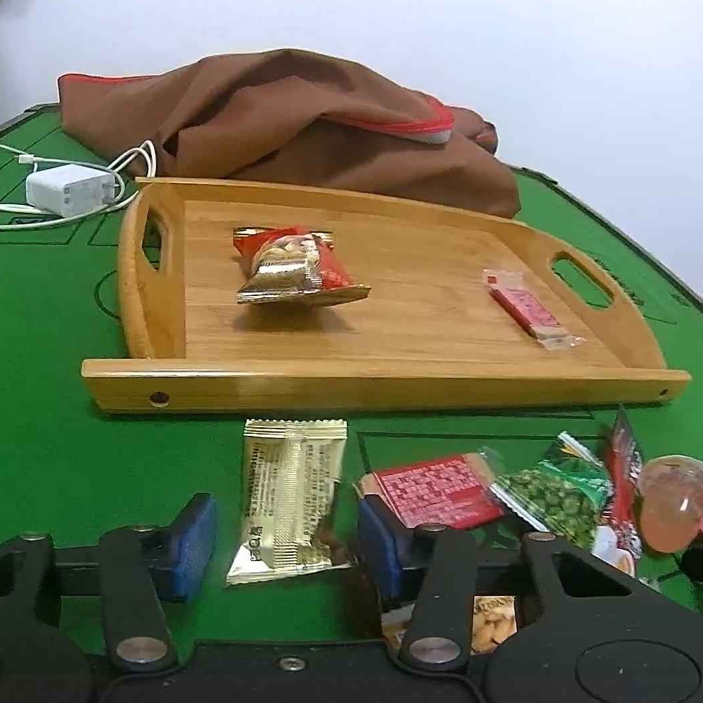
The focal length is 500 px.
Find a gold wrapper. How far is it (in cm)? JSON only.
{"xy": [291, 498], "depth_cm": 15.7}
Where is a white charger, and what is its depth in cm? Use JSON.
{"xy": [67, 190], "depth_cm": 34.0}
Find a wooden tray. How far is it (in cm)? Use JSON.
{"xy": [381, 391], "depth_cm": 22.2}
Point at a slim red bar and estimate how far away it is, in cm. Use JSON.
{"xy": [525, 307], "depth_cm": 32.0}
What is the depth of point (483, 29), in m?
0.70
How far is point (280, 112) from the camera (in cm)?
36.2
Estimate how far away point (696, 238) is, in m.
1.00
